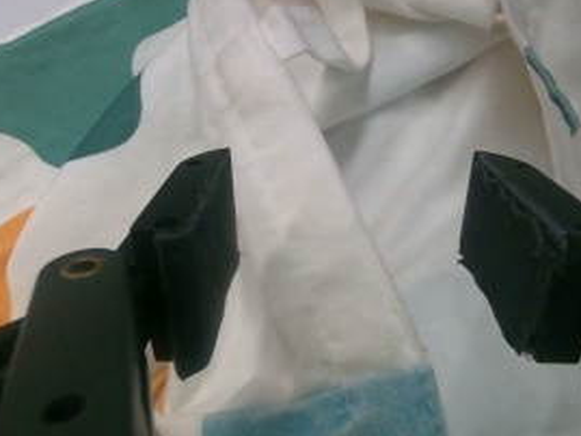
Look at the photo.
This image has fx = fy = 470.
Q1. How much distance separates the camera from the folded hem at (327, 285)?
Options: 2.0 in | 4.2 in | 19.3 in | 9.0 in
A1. 4.2 in

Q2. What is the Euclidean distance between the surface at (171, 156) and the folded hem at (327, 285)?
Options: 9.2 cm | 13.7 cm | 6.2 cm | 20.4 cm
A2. 13.7 cm

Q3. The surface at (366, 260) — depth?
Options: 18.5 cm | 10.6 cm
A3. 10.6 cm

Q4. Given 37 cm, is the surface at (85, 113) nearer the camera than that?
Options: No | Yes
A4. Yes

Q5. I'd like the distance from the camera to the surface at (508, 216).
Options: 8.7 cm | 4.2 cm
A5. 8.7 cm

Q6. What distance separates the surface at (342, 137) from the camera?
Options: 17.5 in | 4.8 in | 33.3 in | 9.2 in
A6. 9.2 in

